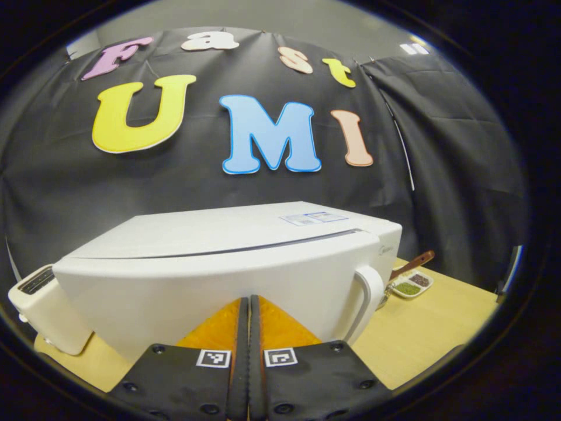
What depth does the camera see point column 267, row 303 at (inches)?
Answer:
Maybe 5.1 in.
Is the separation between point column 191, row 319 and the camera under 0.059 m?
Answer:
No.
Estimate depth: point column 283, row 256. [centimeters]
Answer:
Around 14.9 cm.
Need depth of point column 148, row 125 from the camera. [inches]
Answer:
Point column 148, row 125 sits about 14.9 in away.
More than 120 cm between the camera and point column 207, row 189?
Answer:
No.
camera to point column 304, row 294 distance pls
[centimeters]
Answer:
Depth: 15.9 cm.
